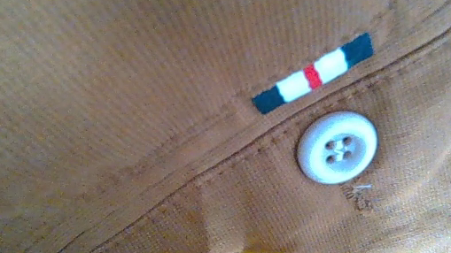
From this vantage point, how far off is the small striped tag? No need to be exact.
approximately 7 cm

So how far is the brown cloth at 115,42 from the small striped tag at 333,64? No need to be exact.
approximately 4 cm

